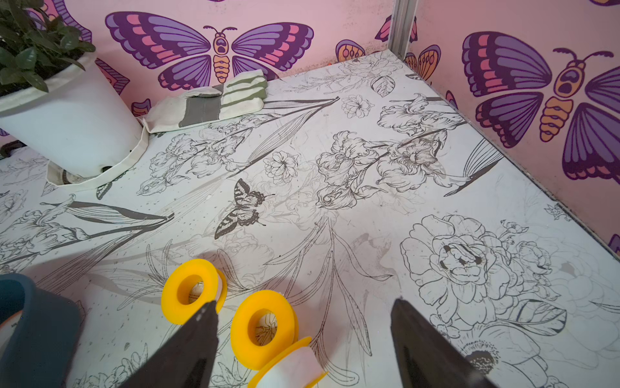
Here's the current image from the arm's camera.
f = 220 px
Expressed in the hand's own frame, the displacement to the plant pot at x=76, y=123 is 0.326 metres left, 0.029 metres up and 0.249 metres forward.
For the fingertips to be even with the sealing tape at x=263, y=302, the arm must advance 0.078 metres.
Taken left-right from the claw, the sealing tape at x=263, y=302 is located 0.040 metres left.
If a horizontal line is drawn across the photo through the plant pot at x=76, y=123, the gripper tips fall below it.
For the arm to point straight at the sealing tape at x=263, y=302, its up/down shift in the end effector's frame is 0.093 metres down.
